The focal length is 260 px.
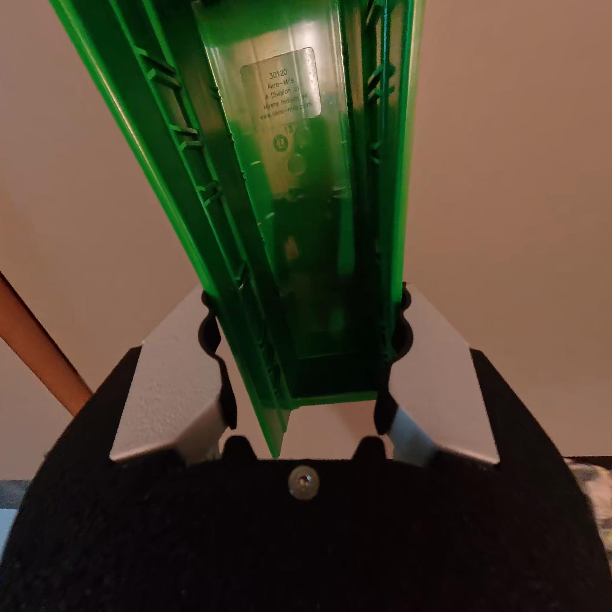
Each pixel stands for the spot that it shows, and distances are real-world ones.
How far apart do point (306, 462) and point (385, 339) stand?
10.1 centimetres

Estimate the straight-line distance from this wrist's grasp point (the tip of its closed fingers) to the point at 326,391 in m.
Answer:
0.101

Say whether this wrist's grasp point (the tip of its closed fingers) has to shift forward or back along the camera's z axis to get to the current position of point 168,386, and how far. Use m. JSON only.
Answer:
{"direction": "back", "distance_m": 0.079}

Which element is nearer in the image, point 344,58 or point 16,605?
point 16,605

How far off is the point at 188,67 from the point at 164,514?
0.168 metres

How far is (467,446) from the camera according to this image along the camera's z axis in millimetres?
60

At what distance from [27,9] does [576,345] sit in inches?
19.11

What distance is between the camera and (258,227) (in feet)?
0.568

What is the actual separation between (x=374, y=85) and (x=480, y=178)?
0.117 meters

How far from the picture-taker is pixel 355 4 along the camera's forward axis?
115mm

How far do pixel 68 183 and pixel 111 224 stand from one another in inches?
1.40

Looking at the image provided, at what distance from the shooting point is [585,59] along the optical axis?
14.7 cm

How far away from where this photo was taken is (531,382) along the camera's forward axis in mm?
290

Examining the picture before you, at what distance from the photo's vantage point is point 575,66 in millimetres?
149

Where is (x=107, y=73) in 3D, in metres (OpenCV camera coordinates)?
(-0.062, -0.072, 0.080)

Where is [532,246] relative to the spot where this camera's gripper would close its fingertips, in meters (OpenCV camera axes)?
(0.182, -0.033, 0.054)

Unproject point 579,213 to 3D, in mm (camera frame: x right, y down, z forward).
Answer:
(204, -70, 192)

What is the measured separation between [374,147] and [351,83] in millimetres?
46

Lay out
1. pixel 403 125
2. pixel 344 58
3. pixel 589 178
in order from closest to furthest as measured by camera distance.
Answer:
pixel 403 125 < pixel 344 58 < pixel 589 178

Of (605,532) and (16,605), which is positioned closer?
(16,605)

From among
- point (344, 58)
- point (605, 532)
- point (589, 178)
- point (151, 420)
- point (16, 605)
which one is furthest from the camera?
point (605, 532)

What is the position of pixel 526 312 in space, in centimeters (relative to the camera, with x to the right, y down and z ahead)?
(20.6, 0.6, 24.0)

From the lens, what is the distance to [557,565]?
0.142ft

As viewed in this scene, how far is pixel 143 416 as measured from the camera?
0.215ft

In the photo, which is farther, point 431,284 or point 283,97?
point 431,284

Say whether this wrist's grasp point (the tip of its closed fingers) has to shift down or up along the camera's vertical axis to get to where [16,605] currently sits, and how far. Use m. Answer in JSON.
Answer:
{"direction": "down", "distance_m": 0.060}

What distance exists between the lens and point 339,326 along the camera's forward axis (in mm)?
211
